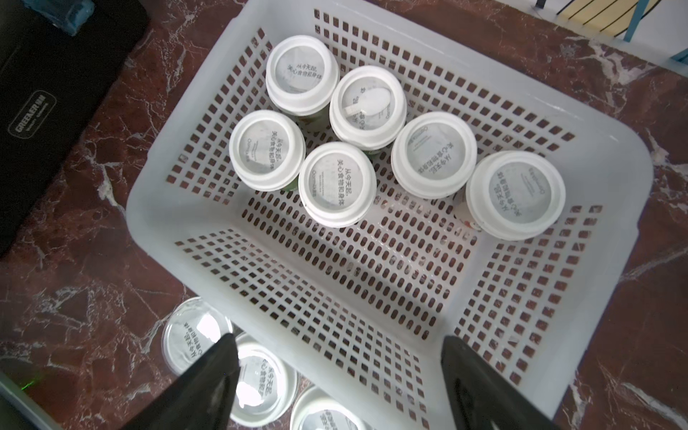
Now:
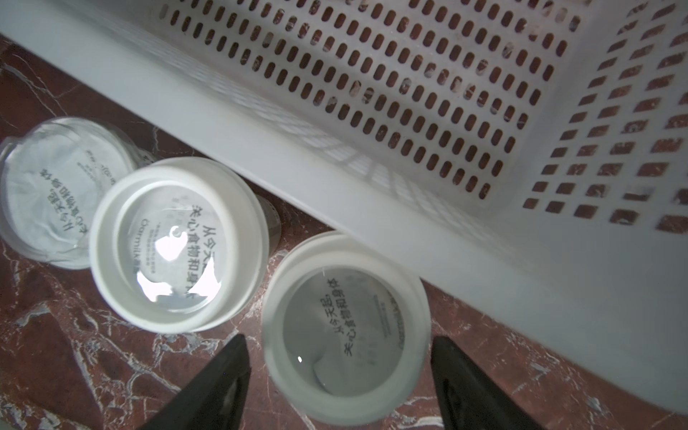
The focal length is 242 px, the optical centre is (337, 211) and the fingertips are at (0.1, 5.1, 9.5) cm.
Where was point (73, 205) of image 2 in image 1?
[197, 342]
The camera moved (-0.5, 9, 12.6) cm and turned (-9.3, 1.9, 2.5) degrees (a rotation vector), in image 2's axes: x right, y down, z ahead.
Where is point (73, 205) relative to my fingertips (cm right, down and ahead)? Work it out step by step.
Same point in image 1: (197, 342)
Lens distortion: small
Without the rotation = (197, 342) rotated by (9.3, -1.9, -2.5) degrees = (201, 302)
Disparity in x = 201 - 73 = 128 px
Pixels from centre = 201 - 337 = -136 px
Depth = (focal length × move right - pixels from centre × move ahead) / disparity = (242 × (-0.5) - (-136) × 12.6) / 128 = (-121 - (-1713.6)) / 128 = 1592.6 / 128 = 12.4 cm
Right of the camera = (x - centre x) × depth / focal length = (73 - 337) × 12.4 / 242 = -13.5 cm
Down from the camera = (y - centre y) × depth / focal length = (205 - 211) × 12.4 / 242 = -0.3 cm
Offset = (right, down, depth) - fingertips = (-13.5, -0.3, 12.4) - (0.1, 5.1, 9.5) = (-13.6, -5.4, 2.9) cm
Between the fingers? no
